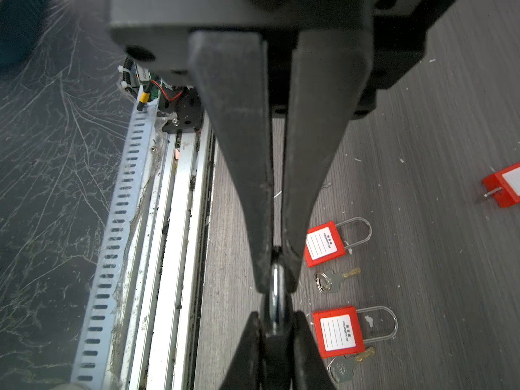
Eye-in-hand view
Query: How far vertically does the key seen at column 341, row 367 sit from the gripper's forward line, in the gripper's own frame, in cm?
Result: down: 16.4
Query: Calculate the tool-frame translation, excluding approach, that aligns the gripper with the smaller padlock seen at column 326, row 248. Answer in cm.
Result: right: 5.8, down: 7.3
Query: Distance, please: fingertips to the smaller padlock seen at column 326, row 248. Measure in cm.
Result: 16.4
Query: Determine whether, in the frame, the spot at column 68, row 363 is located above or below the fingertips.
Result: below
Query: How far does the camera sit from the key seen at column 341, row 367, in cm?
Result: 22.7
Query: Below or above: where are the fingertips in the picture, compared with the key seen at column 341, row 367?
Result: above
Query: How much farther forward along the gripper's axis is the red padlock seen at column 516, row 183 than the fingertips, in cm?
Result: 16.7
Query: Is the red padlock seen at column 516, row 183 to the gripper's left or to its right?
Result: right
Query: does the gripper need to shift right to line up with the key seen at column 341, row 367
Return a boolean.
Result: true
